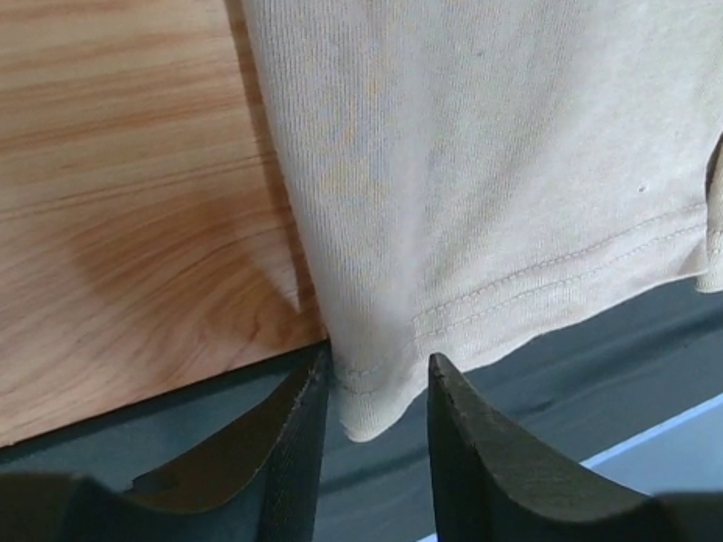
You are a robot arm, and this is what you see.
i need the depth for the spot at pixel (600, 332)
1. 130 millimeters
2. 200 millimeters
2.
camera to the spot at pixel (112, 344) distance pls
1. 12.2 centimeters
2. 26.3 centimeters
1.
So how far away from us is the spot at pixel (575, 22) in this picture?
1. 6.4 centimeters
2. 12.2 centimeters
2.
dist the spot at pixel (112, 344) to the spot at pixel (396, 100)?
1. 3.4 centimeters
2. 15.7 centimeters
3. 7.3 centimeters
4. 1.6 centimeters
3.
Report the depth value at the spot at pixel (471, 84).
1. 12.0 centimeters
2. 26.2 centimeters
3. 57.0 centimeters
1.
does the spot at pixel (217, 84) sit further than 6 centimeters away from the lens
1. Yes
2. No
1.
